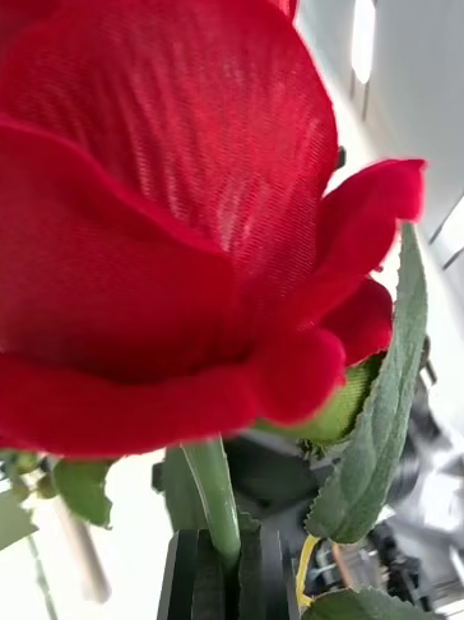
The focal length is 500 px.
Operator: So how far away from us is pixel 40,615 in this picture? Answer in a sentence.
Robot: The distance from the camera to pixel 40,615 is 1.5 feet.
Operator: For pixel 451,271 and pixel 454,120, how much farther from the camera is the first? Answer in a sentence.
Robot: Seen from the camera, pixel 451,271 lies further off than pixel 454,120 by about 4.0 feet.
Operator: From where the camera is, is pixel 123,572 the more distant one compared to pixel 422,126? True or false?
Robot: False.
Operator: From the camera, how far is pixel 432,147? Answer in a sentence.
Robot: Along the camera's viewing axis, pixel 432,147 is 15.3 feet out.
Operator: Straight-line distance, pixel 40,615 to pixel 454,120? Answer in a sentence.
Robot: The actual distance between pixel 40,615 and pixel 454,120 is close to 15.1 feet.
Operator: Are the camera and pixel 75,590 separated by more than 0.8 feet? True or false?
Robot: True.
